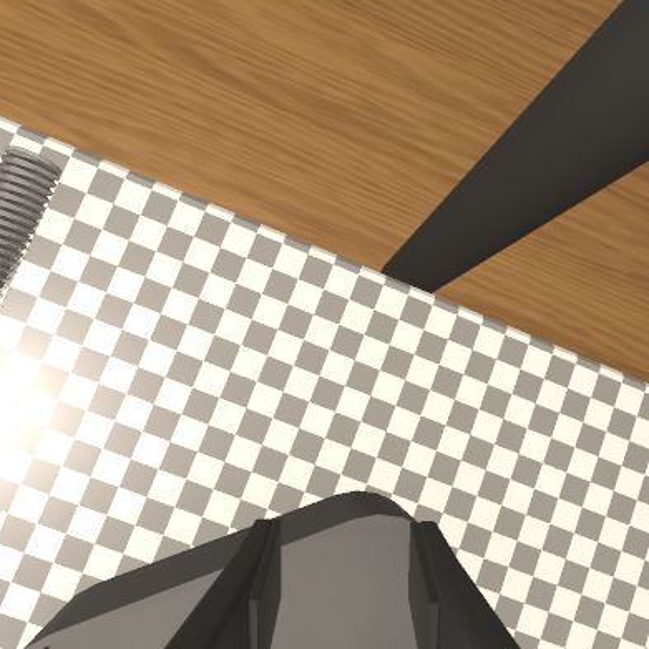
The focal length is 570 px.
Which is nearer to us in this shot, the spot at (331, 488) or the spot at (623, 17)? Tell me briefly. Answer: The closer one is the spot at (331, 488).
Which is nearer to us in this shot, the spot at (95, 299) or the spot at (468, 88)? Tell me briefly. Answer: The closer one is the spot at (95, 299).
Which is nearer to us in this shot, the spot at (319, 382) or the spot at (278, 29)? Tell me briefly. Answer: The closer one is the spot at (319, 382).
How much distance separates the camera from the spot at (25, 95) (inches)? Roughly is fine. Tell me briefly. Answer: I'd estimate 40 inches.
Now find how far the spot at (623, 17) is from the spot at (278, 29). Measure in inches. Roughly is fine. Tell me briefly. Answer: The distance is about 34 inches.
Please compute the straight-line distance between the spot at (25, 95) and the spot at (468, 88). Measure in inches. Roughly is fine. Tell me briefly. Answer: The distance is about 31 inches.
